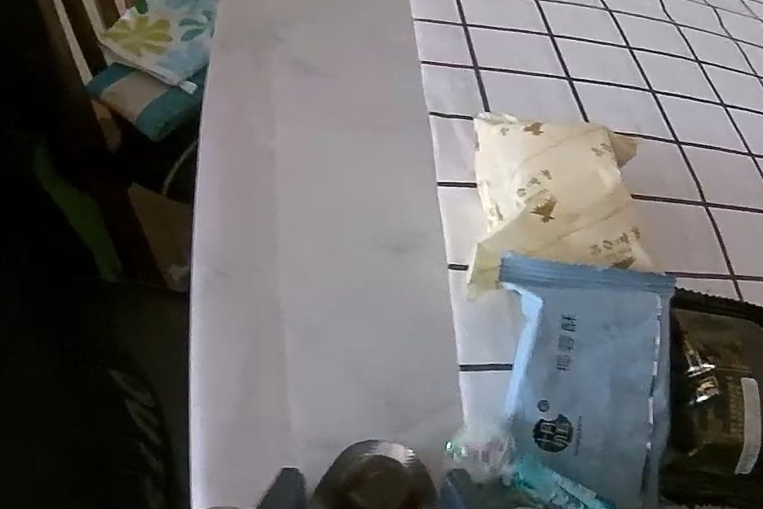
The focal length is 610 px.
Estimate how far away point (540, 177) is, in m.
0.176
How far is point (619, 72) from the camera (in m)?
0.273
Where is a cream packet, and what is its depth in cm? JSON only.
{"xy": [551, 187], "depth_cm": 17.3}
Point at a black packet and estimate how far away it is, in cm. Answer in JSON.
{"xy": [730, 415], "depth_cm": 15.6}
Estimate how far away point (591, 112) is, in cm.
25.4
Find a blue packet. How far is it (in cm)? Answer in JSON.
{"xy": [593, 382], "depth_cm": 16.8}
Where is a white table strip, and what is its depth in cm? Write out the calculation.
Position in the image: (315, 161)
Edge pixels: (199, 156), (429, 149)
Span in pixels = √((429 - 199)² + (156 - 149)²) = 230 px
True span ≈ 9.2 cm
Depth = focal length · true span / span in pixels = 610 · 9.2 / 230 = 24.4 cm
